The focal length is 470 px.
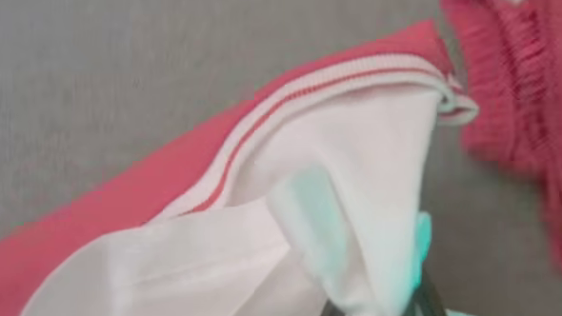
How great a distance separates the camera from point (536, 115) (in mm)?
162

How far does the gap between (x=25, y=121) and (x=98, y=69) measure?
0.045m

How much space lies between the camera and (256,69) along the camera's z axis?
249 millimetres

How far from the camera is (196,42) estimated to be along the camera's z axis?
0.268 metres

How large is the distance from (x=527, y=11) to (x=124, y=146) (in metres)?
0.187

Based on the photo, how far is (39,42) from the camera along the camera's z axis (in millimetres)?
299

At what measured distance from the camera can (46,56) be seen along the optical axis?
0.291 m

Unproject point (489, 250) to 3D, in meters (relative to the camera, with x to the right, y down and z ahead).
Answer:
(0.085, 0.037, 0.179)

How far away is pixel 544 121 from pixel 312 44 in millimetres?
125

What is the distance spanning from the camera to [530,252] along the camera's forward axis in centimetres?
17.4

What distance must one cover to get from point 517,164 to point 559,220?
0.092 ft

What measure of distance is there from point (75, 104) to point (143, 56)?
0.041 metres

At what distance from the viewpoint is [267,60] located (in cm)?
25.0

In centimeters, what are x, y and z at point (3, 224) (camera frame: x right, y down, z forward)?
(-12.7, 3.2, 24.2)

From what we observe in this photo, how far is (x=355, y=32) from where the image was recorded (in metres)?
0.246

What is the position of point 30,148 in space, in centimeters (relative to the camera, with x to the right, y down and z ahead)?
(-12.0, -0.3, 26.0)

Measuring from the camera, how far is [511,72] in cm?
18.0

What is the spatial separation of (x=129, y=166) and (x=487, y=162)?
6.49 inches
